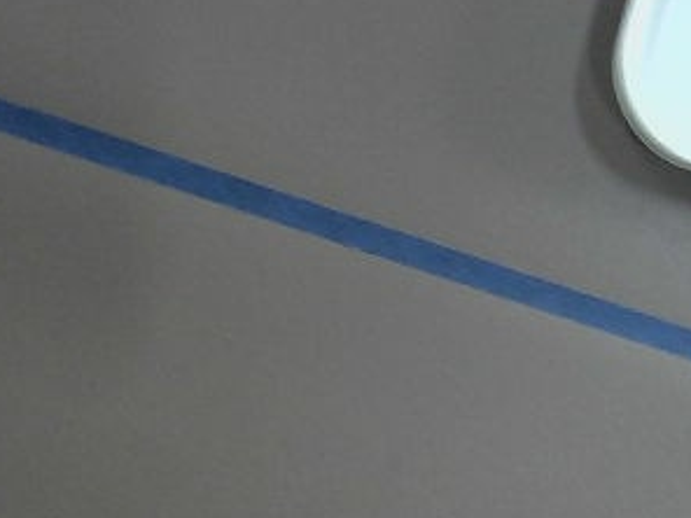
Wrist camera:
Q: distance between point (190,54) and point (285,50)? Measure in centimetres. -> roughly 2.9 centimetres
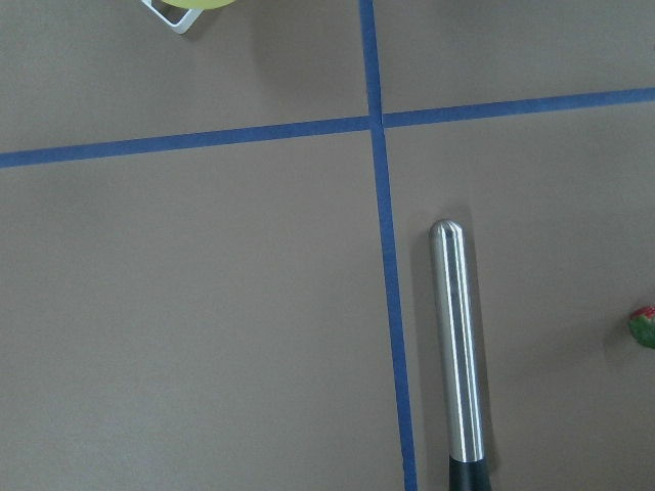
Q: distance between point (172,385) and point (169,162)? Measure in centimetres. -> roughly 16.0 centimetres
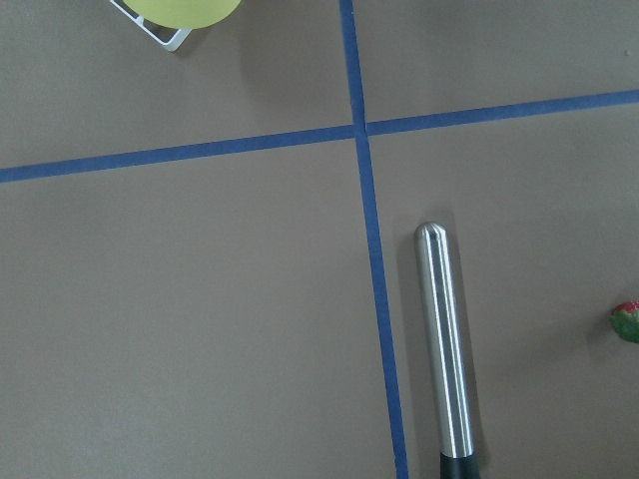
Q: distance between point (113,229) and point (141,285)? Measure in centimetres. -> roughly 4.6 centimetres
